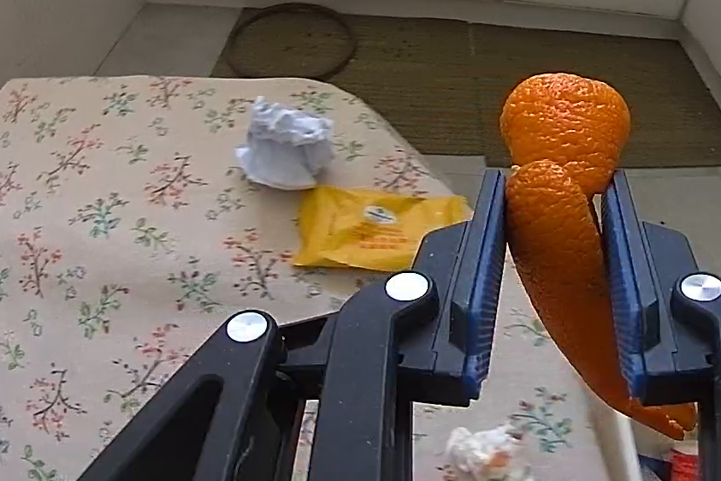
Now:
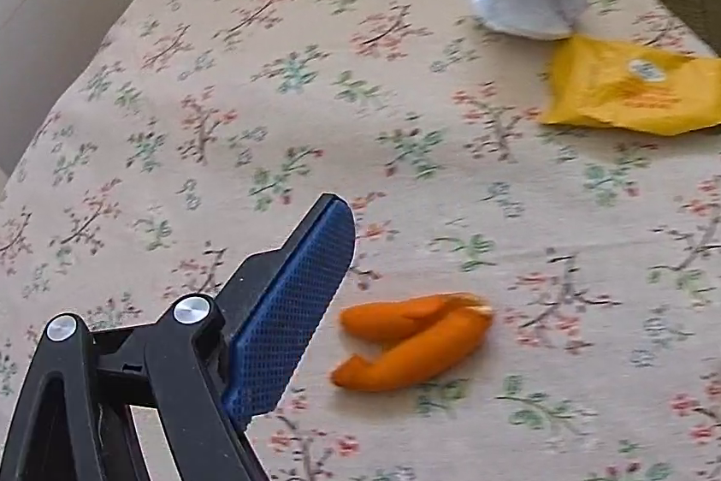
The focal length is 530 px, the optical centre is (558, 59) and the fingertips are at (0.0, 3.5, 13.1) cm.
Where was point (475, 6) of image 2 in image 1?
[240, 159]
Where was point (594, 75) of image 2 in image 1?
[334, 222]
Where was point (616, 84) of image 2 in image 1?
[352, 229]
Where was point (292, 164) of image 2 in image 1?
[107, 299]
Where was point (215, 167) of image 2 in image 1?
[49, 299]
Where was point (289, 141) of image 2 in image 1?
[103, 280]
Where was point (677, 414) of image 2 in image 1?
out of view
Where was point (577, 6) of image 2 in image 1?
[322, 158]
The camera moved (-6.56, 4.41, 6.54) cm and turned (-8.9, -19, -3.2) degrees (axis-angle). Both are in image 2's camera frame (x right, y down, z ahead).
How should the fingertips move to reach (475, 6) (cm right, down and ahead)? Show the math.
Same point in image 1: (240, 159)
Lens distortion: too large to triangulate
Depth by eye ≈ 36.3 cm
Right of the camera = (x - centre x) · depth / focal length = (475 - 558) · 36.3 / 530 = -5.7 cm
Down from the camera = (y - centre y) · depth / focal length = (6 - 59) · 36.3 / 530 = -3.6 cm
Offset = (right, down, depth) - fingertips = (-5.7, -3.6, 36.3) - (0.0, 3.5, 13.1) = (-5.7, -7.1, 23.2) cm
Between the fingers? no
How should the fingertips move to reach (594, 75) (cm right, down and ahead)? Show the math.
Same point in image 1: (334, 222)
Lens distortion: too large to triangulate
Depth by eye ≈ 32.7 cm
Right of the camera = (x - centre x) · depth / focal length = (594 - 558) · 32.7 / 530 = 2.2 cm
Down from the camera = (y - centre y) · depth / focal length = (75 - 59) · 32.7 / 530 = 1.0 cm
Offset = (right, down, depth) - fingertips = (2.2, 1.0, 32.7) - (0.0, 3.5, 13.1) = (2.2, -2.5, 19.6) cm
Between the fingers? no
